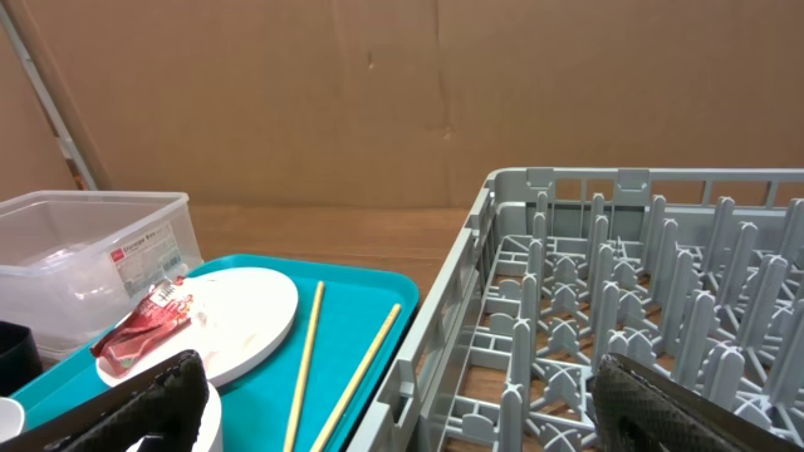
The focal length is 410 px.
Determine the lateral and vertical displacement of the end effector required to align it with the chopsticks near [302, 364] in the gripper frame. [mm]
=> 85 millimeters to the left, 186 millimeters down
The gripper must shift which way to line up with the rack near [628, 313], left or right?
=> right
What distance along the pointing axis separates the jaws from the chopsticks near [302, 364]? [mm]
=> roughly 198 millimeters
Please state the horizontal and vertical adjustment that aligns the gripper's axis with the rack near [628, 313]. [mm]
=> 195 millimeters to the right, 141 millimeters down
